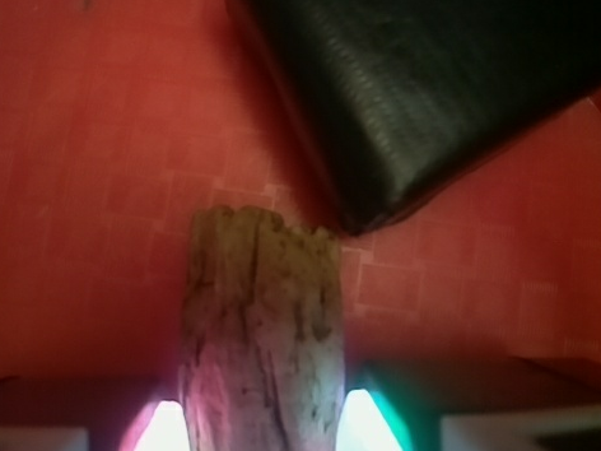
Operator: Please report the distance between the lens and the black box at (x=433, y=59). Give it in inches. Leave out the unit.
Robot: 2.5
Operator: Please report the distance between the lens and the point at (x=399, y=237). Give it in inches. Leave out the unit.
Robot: 3.4
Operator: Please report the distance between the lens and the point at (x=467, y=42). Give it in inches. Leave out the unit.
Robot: 2.6
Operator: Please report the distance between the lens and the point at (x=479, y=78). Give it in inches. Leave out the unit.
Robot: 2.5
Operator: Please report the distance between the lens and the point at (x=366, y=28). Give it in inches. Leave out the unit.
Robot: 2.5
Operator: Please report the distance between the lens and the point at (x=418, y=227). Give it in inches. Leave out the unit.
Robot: 3.5
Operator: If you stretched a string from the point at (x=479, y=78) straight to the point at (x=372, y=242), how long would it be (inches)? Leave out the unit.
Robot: 1.4
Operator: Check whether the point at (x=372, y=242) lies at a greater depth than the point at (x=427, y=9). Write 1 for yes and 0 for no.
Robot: 1
